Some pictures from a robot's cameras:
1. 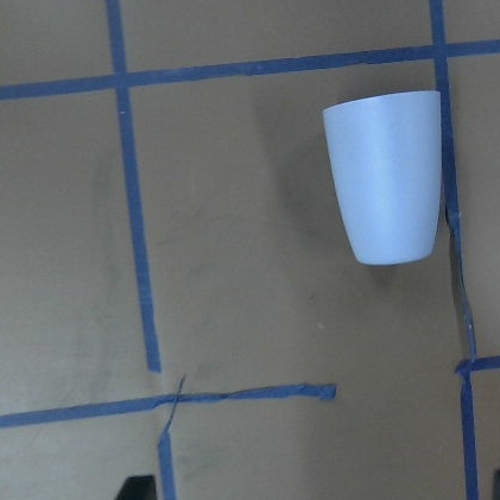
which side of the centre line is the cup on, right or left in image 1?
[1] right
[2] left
1
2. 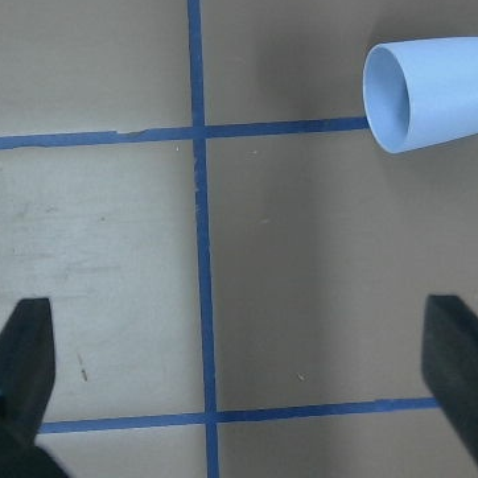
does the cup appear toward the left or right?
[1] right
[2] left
1
